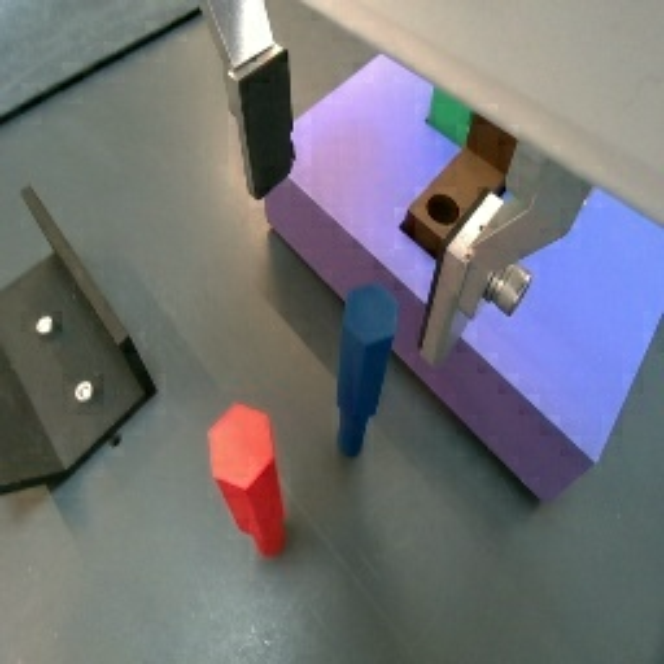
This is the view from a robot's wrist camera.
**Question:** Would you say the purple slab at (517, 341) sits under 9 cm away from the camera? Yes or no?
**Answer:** No.

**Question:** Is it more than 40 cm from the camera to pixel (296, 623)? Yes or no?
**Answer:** No.

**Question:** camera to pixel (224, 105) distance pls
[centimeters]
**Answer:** Approximately 37.1 cm.

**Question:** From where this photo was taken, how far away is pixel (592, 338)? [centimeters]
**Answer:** Approximately 20.8 cm.

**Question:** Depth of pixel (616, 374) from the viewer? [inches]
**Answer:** Approximately 7.8 in.

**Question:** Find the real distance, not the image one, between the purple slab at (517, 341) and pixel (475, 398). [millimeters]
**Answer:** Approximately 32 mm.

